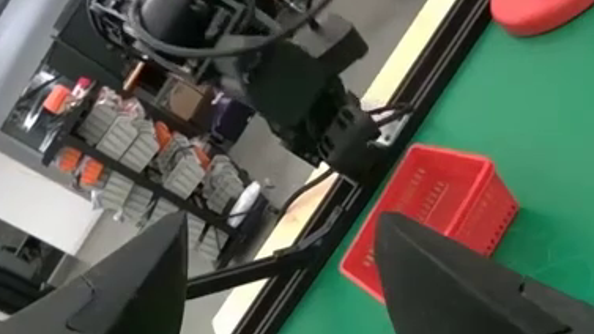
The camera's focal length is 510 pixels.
What's the camera depth reading for the spot at (241, 159)?
(A) 11.89 metres
(B) 3.66 metres
(C) 6.59 metres
-> B
I need the actual distance from the spot at (104, 93) to the spot at (167, 134), not the on-screen one.
(A) 0.84 metres
(B) 0.44 metres
-> B
How far is it from the spot at (241, 159) over to the spot at (585, 207)?
(A) 6.35 metres
(B) 3.30 metres
(C) 1.71 metres
-> B
